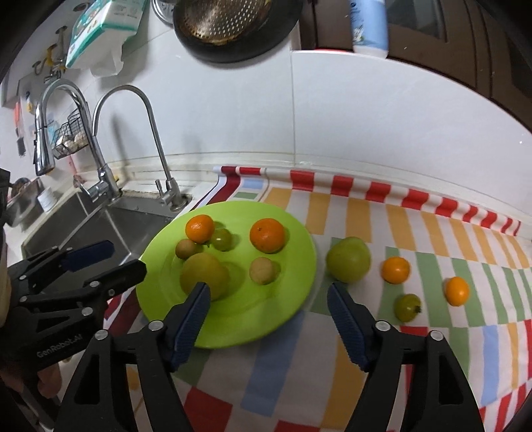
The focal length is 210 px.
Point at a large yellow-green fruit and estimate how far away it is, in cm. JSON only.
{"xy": [202, 267], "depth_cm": 18.9}
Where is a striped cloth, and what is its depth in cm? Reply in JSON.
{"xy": [294, 380], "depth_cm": 13.9}
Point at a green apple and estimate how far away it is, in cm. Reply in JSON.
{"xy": [348, 260], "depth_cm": 18.9}
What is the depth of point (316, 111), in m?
0.284
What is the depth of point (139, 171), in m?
0.479
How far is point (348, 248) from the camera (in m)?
0.193
